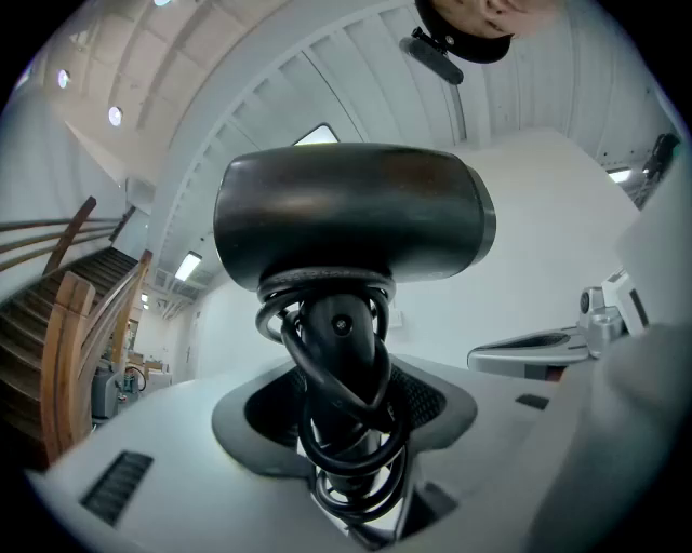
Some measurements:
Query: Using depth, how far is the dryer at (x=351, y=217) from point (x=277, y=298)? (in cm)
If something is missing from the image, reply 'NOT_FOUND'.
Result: 4.6 centimeters
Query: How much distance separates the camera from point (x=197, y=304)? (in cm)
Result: 248.6 centimeters
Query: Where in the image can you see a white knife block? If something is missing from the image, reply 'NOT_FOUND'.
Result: NOT_FOUND
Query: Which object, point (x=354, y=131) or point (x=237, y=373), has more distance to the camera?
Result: Point (x=237, y=373)
